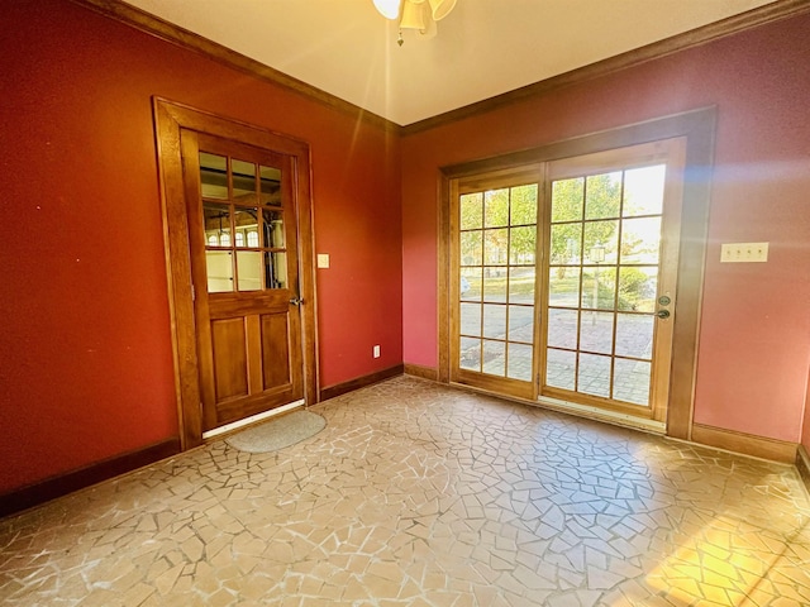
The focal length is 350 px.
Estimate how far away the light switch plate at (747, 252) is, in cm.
224.3
